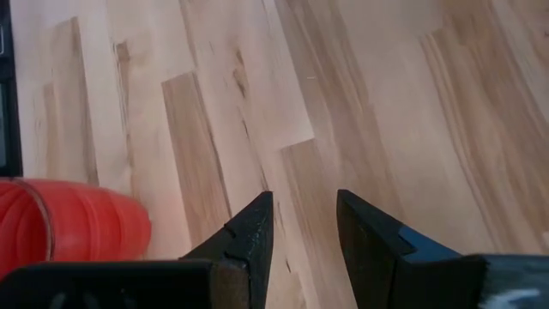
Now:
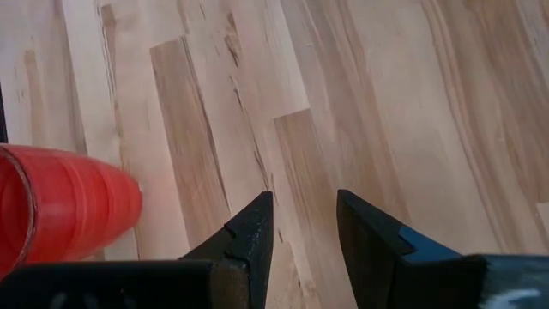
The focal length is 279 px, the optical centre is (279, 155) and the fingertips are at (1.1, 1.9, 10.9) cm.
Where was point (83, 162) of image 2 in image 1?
[96, 192]
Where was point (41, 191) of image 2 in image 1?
[58, 220]
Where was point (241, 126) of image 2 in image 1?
[248, 156]
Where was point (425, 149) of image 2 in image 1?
[427, 174]
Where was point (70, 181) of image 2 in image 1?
[84, 210]
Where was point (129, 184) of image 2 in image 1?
[139, 211]
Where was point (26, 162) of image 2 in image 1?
[44, 194]
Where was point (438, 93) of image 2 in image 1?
[438, 121]
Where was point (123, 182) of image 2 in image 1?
[133, 209]
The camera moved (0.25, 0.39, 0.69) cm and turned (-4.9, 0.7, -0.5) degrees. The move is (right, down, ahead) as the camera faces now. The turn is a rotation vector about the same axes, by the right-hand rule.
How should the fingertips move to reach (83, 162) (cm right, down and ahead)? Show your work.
Same point in image 1: (96, 192)
Lens distortion: small
Corrected for the turn = (96, 192) rotated by (4.9, -0.7, 0.5) degrees = (92, 167)
Parallax in x = 92 - 83 = 9 px, too small to triangulate
Depth ≈ 20.0 cm
Right of the camera = (x - centre x) · depth / focal length = (83 - 279) · 20.0 / 279 = -14.1 cm
Down from the camera = (y - centre y) · depth / focal length = (162 - 155) · 20.0 / 279 = 0.5 cm
Offset = (right, down, depth) - fingertips = (-14.1, 0.5, 20.0) - (1.1, 1.9, 10.9) = (-15.2, -1.4, 9.1) cm
Would the fingertips close on that exact spot? no
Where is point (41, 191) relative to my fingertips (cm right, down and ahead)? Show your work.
Same point in image 1: (58, 220)
Lens distortion: small
Corrected for the turn = (58, 220) rotated by (4.9, -0.7, 0.5) degrees = (56, 194)
Parallax in x = 56 - 41 = 15 px
Pixels from centre = 56 - 279 = -223 px
Depth = (focal length · move right - pixels from centre · move ahead) / parallax = (279 · 0.25 - (-223) · 0.69) / 15 = (69.75 - (-153.87)) / 15 = 223.62 / 15 = 14.9 cm
Right of the camera ≈ -12.9 cm
Down from the camera ≈ 2.0 cm
Offset = (right, down, depth) - fingertips = (-12.9, 2.0, 14.9) - (1.1, 1.9, 10.9) = (-14.0, 0.1, 4.0) cm
Would the fingertips close on that exact spot? no
